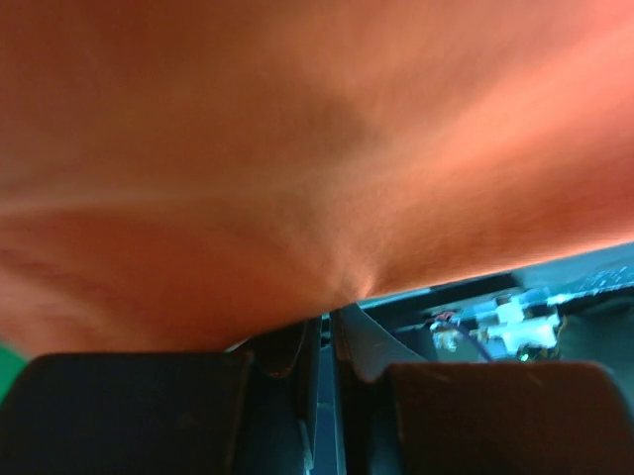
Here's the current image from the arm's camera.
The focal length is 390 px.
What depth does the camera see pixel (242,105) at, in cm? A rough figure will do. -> It's 10cm away.
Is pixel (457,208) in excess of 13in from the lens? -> no
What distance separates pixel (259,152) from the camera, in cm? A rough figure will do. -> Around 11cm.
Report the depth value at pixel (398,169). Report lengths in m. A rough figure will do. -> About 0.12m.
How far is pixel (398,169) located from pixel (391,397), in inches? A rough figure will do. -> About 4in.
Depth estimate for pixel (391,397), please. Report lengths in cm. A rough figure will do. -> Its depth is about 3cm.
